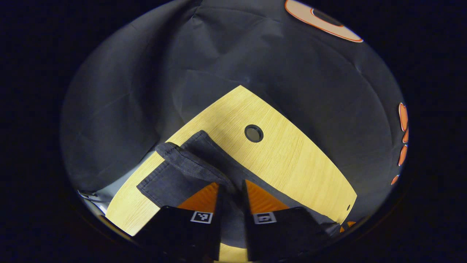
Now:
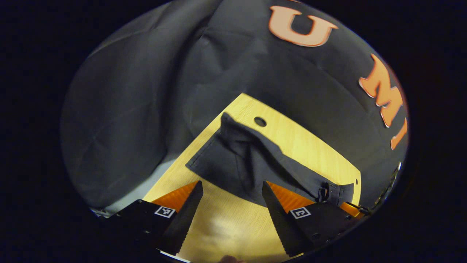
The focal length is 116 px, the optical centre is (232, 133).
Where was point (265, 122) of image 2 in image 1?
[261, 133]
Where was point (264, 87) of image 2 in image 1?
[272, 80]
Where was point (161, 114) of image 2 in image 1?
[145, 104]
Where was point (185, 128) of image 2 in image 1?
[175, 119]
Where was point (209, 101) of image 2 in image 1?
[202, 90]
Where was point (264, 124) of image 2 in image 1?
[259, 137]
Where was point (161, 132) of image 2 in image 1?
[147, 122]
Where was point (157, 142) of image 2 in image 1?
[144, 133]
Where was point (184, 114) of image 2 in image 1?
[173, 104]
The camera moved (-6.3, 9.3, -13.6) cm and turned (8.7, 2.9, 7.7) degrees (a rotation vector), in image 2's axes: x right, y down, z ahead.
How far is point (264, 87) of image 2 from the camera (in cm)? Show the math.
Same point in image 1: (272, 80)
Lens distortion: too large to triangulate
Depth ≈ 52.5 cm
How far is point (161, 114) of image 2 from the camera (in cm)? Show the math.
Same point in image 1: (145, 104)
Lens distortion: too large to triangulate
Depth ≈ 59.2 cm
